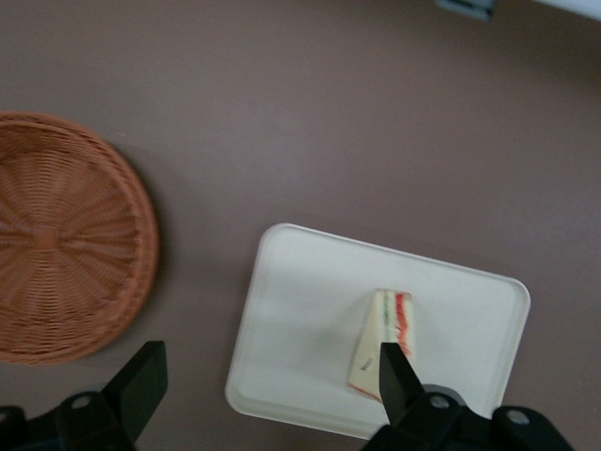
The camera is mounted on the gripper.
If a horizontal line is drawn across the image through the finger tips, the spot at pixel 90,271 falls above it.
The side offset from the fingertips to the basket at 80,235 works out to 27 cm left.
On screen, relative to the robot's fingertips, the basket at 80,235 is higher.
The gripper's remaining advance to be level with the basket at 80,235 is 30 cm.
